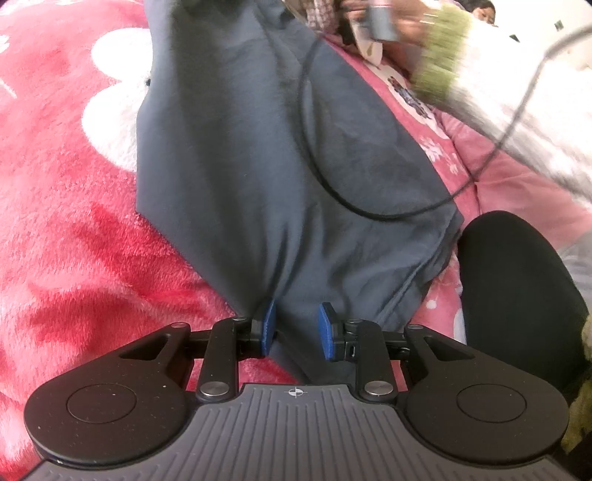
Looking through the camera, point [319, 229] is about 176 mm away.
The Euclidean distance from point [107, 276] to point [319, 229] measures 126 mm.
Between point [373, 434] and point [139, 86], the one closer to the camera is point [373, 434].
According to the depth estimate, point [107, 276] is 107 mm from the camera.
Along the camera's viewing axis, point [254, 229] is 157 mm out.
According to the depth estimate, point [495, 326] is 229 mm from the camera.
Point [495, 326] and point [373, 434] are 274 mm apart.
